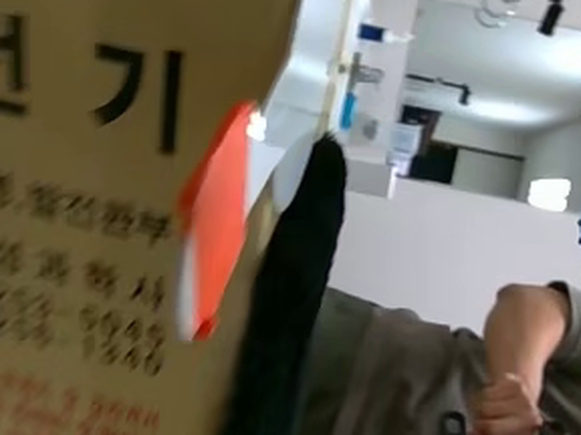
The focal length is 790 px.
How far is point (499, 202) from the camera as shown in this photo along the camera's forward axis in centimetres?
244.6

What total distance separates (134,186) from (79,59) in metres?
0.03

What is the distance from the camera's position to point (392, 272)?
98.67 inches

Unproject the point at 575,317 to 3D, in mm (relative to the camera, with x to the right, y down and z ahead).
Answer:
(373, 130, 1021)

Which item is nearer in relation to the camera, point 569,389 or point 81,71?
point 81,71

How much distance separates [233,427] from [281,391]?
14 millimetres

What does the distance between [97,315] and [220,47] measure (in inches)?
2.68

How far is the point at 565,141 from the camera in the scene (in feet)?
9.69

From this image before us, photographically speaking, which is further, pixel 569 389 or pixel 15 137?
pixel 569 389

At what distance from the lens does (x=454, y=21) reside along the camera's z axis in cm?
251.7

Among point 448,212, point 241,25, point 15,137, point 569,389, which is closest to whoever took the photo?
point 241,25

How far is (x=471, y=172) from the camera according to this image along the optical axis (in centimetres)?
300.8

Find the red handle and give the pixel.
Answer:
(216, 216)

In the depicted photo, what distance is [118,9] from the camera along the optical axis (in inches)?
5.06

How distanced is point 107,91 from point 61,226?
34 mm

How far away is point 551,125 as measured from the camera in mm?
2980

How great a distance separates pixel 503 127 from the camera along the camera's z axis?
298.0cm

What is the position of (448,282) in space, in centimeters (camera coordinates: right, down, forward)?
(49.9, 20.5, 248.2)

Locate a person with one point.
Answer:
(483, 401)
